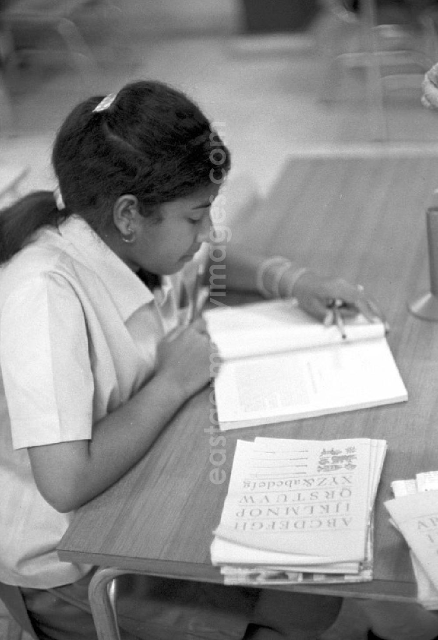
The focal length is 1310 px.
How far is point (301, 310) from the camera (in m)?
1.638
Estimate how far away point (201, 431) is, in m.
1.431
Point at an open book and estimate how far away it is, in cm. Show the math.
Position in the image: (296, 365)
Endpoints: (223, 360), (397, 371)
Size in pixels = sqrt((397 - 223)**2 + (371 - 360)**2) = 174 px
Physical size ~ 20.0 cm
Depth = focal length * physical size / size in pixels = 1310 * 20.0 / 174 = 150.6 cm
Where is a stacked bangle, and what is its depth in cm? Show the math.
Position in the image: (275, 276)
Endpoints: (256, 286), (304, 268)
Size in pixels = sqrt((304 - 256)**2 + (286 - 268)**2) = 51 px
Physical size ~ 6.7 cm
Depth = focal length * physical size / size in pixels = 1310 * 6.7 / 51 = 172.1 cm
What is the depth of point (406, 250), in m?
1.756
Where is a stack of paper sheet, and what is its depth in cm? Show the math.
Position in the image: (299, 510)
Endpoints: (212, 562), (383, 457)
Size in pixels = sqrt((383 - 212)**2 + (562 - 457)**2) = 201 px
Physical size ~ 19.4 cm
Depth = focal length * physical size / size in pixels = 1310 * 19.4 / 201 = 126.4 cm
